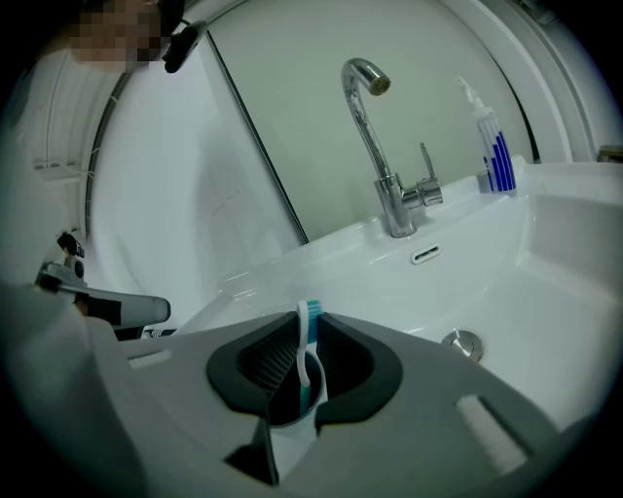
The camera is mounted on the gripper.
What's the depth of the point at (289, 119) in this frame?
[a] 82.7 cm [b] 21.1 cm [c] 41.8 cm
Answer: c
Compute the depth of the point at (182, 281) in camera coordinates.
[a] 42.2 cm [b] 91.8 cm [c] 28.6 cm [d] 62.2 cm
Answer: a
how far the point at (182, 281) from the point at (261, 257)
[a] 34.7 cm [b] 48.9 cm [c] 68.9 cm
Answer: a
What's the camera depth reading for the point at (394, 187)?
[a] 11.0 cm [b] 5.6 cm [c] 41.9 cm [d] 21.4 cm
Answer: d
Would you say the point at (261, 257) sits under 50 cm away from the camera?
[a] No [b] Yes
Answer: b
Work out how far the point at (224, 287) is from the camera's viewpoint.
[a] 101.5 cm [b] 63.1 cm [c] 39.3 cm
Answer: c
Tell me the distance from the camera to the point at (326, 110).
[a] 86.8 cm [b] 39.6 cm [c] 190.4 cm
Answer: b
